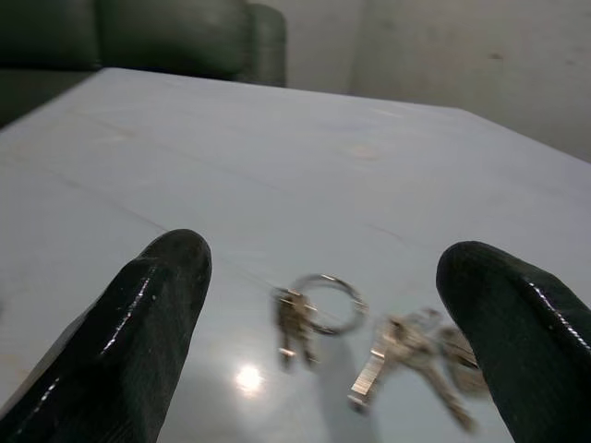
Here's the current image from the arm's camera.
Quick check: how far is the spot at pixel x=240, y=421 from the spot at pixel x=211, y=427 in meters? 0.011 m
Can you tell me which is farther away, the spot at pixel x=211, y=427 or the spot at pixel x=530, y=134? the spot at pixel x=530, y=134
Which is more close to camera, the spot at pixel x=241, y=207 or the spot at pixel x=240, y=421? the spot at pixel x=240, y=421
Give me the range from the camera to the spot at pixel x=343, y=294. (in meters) 0.219 m
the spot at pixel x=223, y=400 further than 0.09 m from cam yes
